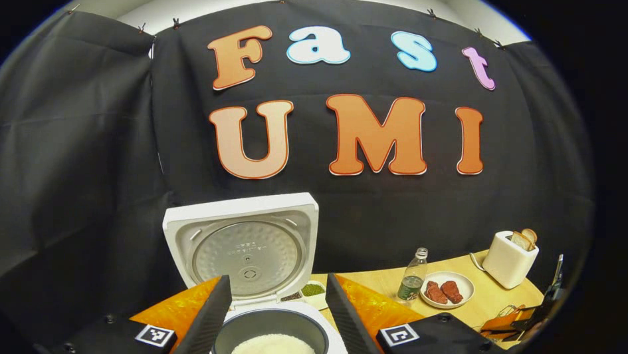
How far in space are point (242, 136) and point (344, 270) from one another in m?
0.71

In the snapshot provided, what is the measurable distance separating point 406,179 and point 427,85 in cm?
41.3

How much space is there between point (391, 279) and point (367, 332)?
0.70 metres

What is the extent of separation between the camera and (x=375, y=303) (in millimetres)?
97

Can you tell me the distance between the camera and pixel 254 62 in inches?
28.01

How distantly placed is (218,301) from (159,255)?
2.956ft

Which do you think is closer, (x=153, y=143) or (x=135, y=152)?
(x=135, y=152)

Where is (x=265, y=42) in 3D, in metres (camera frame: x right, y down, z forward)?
(-0.163, -0.629, 0.694)

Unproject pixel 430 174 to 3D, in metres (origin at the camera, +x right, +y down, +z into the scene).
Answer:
(0.426, -0.018, 0.693)

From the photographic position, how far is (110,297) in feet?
1.14

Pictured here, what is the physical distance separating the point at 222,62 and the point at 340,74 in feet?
1.61

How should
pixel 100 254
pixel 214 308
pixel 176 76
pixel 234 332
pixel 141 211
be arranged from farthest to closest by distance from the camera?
pixel 176 76 → pixel 141 211 → pixel 100 254 → pixel 234 332 → pixel 214 308

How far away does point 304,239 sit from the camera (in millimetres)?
339

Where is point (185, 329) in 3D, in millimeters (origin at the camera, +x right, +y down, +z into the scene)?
(-54, 78, 58)

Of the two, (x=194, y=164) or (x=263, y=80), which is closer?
(x=263, y=80)

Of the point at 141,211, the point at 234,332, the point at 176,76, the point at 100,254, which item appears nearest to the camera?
the point at 234,332

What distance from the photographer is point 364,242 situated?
738 mm

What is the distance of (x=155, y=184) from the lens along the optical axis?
750 mm

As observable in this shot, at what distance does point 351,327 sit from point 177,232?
27.7cm

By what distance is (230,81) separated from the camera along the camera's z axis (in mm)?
731

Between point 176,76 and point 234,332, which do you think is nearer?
point 234,332

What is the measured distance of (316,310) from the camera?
340 millimetres

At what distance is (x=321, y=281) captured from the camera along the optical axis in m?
0.64
